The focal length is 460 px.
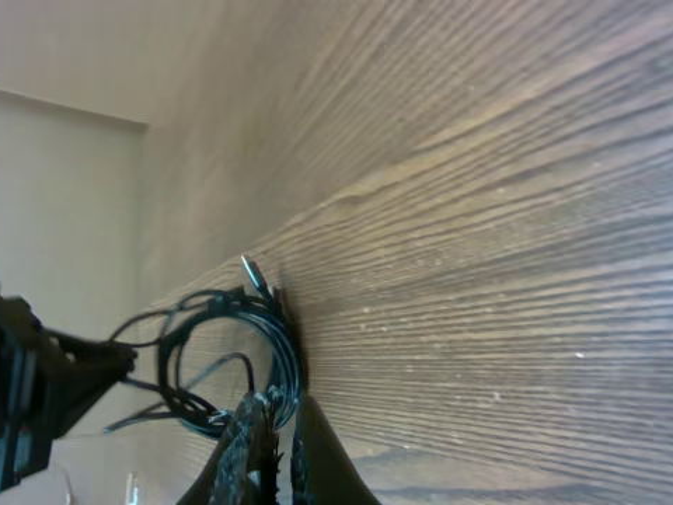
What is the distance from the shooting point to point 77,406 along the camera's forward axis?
0.875 ft

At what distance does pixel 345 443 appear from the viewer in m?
0.297

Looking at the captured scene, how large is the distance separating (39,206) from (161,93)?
0.320m

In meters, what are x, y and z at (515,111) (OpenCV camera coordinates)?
(0.079, -0.063, 0.211)

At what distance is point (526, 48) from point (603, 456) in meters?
0.167

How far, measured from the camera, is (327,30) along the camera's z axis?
0.347 metres

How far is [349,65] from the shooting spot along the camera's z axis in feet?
1.047

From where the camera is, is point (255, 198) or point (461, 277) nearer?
point (461, 277)

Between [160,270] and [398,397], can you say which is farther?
[160,270]

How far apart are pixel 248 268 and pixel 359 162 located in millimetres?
172

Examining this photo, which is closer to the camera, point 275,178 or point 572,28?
point 572,28

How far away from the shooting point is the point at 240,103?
1.587ft

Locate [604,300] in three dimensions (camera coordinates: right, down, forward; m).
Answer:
(0.098, 0.018, 0.177)

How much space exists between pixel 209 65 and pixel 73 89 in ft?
1.127

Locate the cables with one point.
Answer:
[288,349]

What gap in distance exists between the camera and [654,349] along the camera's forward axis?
163 millimetres

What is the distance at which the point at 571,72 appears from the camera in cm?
19.1

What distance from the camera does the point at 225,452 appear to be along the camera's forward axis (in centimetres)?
6.6
